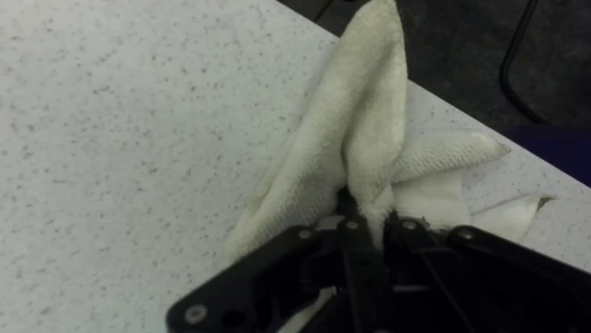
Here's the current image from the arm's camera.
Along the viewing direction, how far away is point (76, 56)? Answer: 140 millimetres
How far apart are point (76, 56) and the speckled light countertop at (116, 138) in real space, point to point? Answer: 36 millimetres
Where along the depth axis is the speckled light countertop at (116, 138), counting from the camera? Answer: 149 millimetres
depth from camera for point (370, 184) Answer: 153 millimetres
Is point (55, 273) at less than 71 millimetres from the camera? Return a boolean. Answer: false
